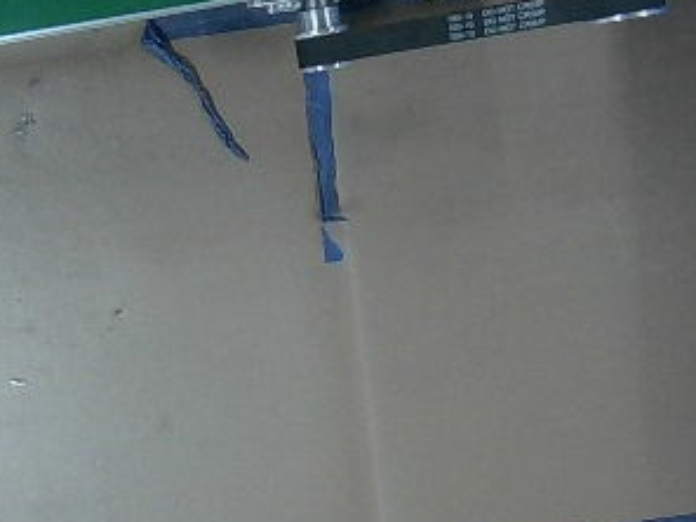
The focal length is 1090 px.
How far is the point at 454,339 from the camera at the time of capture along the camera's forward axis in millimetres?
462

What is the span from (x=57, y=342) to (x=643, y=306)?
0.245 metres

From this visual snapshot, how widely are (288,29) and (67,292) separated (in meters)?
0.140

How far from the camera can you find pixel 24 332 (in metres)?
0.450

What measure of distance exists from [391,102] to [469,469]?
16.0 centimetres

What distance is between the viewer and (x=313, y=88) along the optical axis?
1.441 feet

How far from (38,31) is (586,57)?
0.700ft

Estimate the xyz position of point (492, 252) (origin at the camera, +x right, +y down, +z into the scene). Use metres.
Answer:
(0.059, -0.003, 0.456)

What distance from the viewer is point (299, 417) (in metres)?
0.464

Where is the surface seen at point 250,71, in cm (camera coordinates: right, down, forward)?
(-3.9, -7.5, 43.6)

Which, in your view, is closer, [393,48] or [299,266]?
[393,48]

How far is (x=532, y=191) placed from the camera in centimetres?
45.3

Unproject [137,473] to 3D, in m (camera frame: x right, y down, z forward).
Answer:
(-0.091, 0.092, 0.464)

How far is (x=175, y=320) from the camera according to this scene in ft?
1.486

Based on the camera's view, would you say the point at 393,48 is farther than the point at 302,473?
No

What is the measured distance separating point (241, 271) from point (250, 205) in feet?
0.091

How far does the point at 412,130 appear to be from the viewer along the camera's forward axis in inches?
17.52

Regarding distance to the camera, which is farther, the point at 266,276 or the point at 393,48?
the point at 266,276

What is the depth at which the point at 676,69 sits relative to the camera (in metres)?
0.447

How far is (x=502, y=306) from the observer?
18.14 inches
